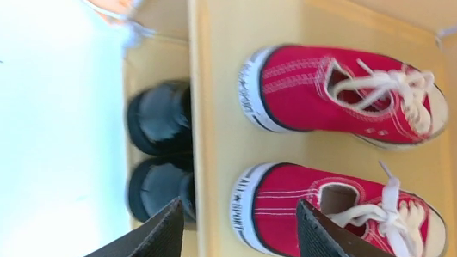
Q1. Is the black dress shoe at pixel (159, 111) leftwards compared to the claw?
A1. yep

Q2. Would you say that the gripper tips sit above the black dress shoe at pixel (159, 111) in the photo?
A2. Nope.

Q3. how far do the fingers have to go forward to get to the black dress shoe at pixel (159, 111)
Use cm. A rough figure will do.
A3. The black dress shoe at pixel (159, 111) is 14 centimetres ahead.

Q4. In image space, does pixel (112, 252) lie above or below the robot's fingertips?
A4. In the photo, pixel (112, 252) is below the robot's fingertips.

